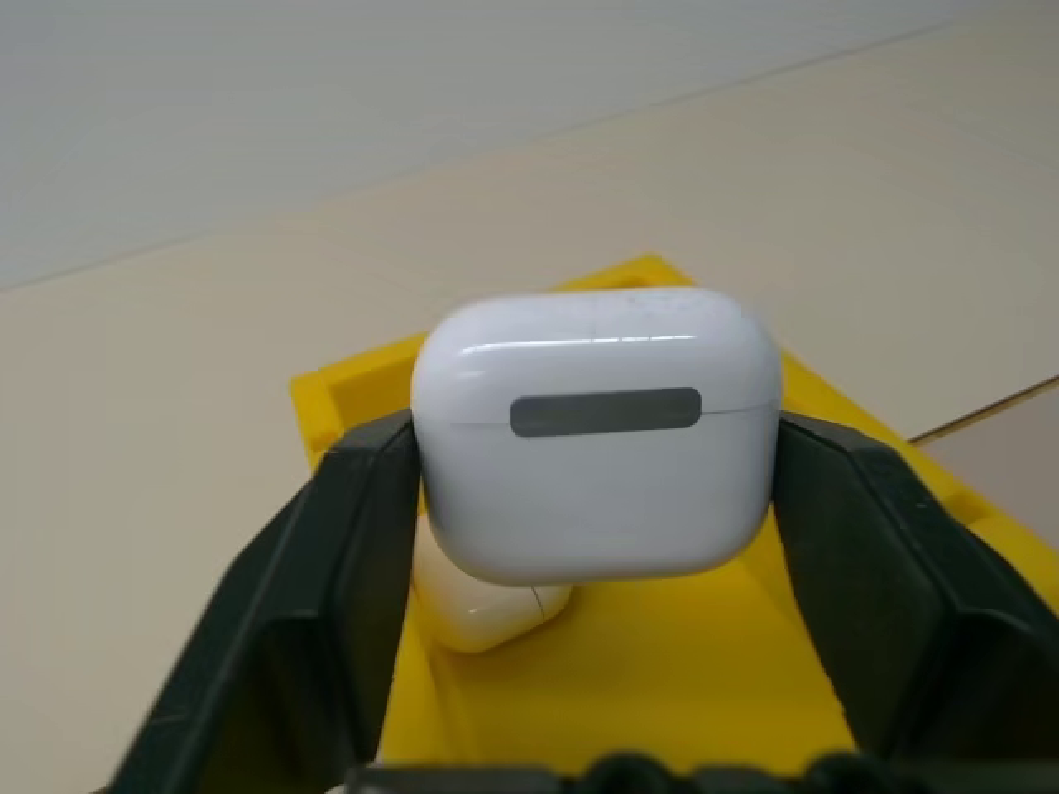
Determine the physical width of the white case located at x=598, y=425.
0.049m.
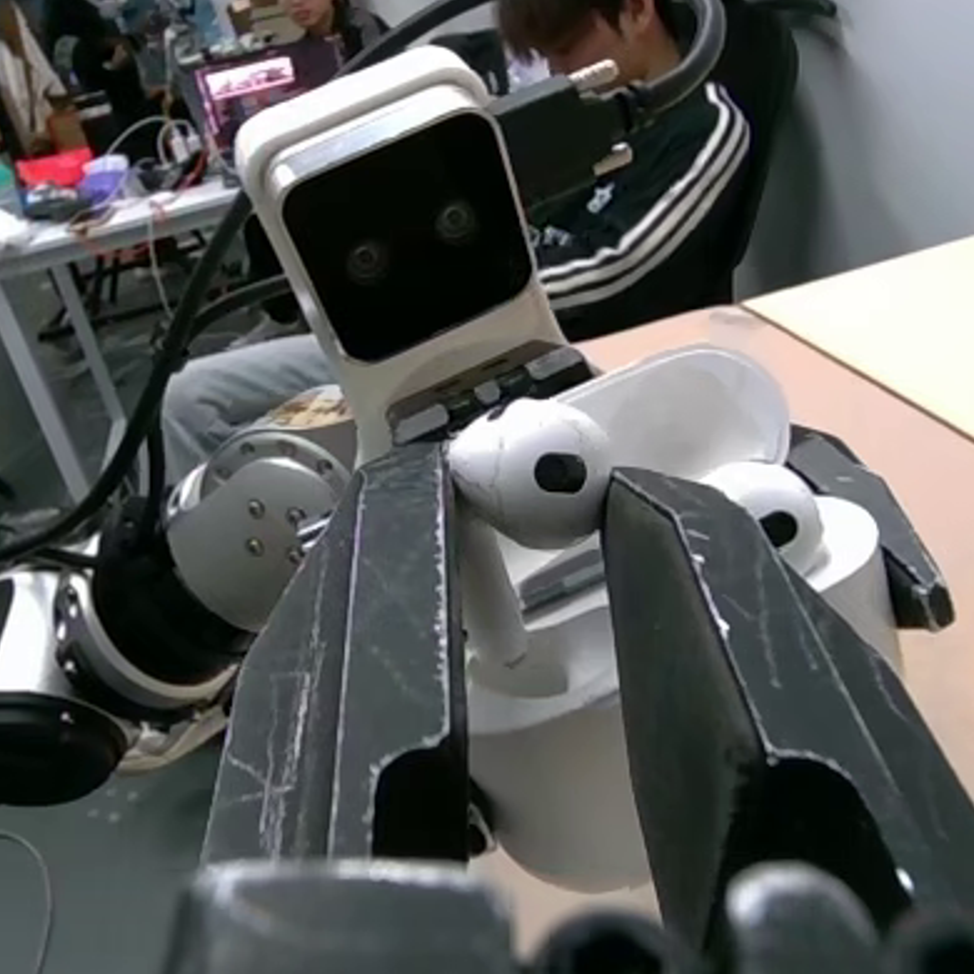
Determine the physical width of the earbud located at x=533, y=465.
0.016m.
